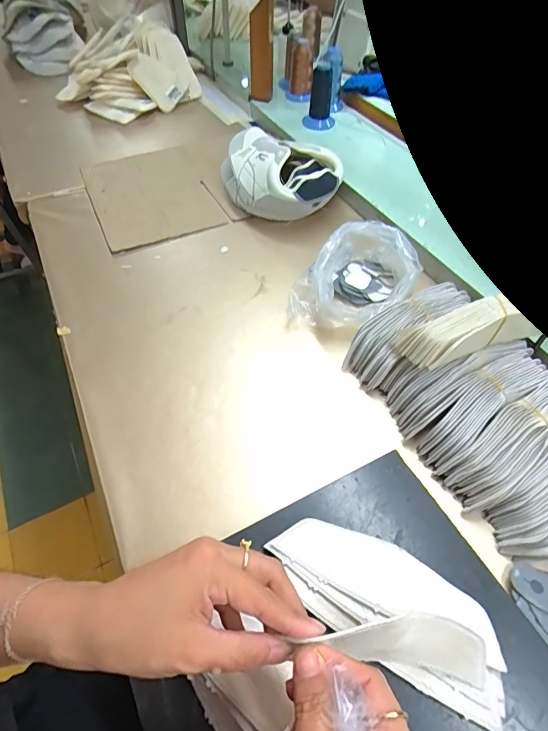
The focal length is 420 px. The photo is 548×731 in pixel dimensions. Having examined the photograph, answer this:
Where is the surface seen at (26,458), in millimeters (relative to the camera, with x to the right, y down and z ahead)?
(-704, 264, 1191)

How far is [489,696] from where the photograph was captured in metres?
0.31

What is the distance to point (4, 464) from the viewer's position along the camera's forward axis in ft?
3.91

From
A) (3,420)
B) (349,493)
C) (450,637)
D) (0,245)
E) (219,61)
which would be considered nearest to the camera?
(450,637)

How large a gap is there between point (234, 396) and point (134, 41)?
0.94 meters

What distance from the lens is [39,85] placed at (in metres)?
1.05

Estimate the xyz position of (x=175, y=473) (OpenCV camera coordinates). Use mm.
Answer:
(-106, 116, 452)

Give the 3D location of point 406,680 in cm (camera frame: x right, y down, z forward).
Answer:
(10.0, 23.9, 31.9)

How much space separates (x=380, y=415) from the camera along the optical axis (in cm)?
49.8

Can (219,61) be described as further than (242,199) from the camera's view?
Yes

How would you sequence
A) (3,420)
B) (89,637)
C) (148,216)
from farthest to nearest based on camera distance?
(3,420)
(148,216)
(89,637)

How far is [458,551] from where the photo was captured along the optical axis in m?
0.39

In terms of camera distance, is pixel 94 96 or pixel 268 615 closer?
pixel 268 615

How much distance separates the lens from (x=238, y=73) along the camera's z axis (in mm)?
1299

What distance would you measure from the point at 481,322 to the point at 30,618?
45.2cm

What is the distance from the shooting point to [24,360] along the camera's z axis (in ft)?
4.51

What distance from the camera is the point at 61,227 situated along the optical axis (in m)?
0.72

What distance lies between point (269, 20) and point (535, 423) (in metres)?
0.93

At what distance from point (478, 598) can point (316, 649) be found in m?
0.20

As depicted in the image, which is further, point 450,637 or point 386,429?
point 386,429

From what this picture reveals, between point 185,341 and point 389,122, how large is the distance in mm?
765

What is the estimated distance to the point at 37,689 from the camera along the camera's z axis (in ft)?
1.24

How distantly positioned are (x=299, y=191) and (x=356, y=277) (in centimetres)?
16.8
